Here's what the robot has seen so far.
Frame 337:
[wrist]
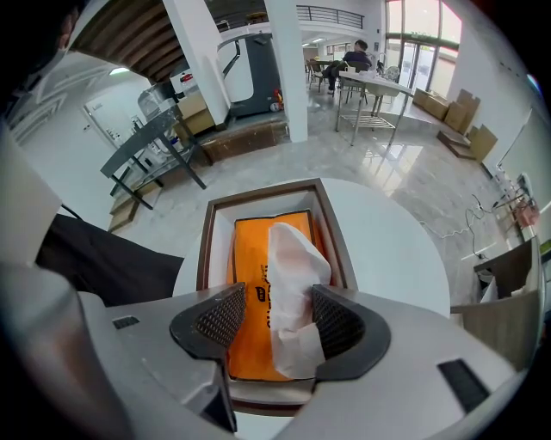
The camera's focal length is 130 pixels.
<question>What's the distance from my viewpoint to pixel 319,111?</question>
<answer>1.3 m</answer>
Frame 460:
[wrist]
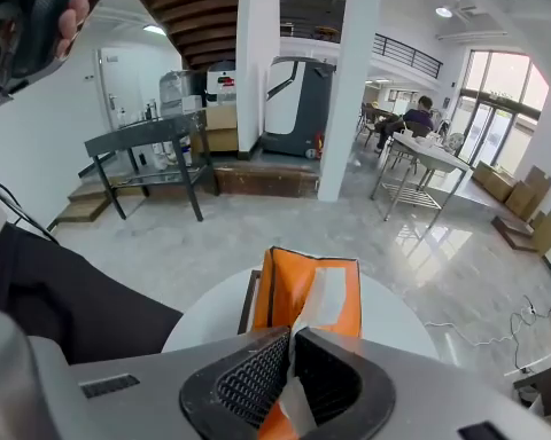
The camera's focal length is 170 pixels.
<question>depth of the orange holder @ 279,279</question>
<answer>0.1 m</answer>
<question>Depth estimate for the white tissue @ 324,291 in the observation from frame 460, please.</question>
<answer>0.1 m</answer>
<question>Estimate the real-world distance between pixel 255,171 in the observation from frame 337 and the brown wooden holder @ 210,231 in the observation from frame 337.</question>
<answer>1.3 m</answer>
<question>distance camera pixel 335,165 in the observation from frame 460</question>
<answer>1.5 m</answer>
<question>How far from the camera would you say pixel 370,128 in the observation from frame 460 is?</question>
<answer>2.5 m</answer>
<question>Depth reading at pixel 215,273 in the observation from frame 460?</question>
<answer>1.1 m</answer>
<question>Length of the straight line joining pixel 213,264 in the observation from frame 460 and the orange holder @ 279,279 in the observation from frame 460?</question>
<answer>1.2 m</answer>
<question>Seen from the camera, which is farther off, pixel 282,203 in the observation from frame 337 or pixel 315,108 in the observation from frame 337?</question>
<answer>pixel 315,108 in the observation from frame 337</answer>
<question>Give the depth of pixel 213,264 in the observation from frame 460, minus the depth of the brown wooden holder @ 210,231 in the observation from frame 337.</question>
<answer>1.0 m</answer>
